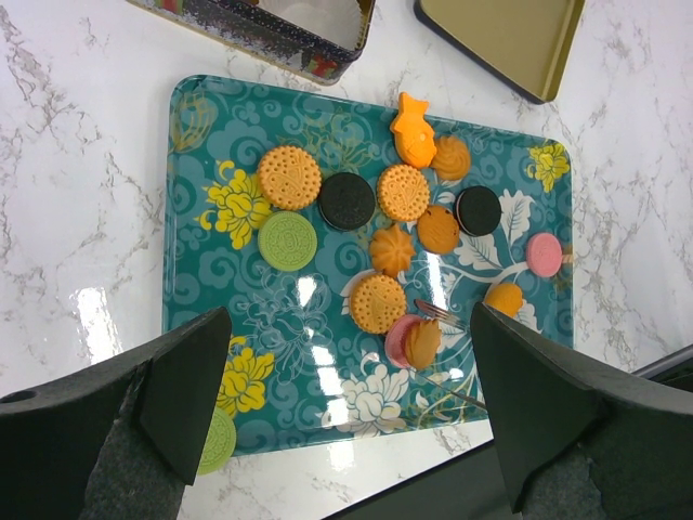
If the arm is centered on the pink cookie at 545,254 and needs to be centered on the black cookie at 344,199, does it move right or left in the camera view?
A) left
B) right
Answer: A)
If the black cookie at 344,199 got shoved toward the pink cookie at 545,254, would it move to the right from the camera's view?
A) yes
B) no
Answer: A)
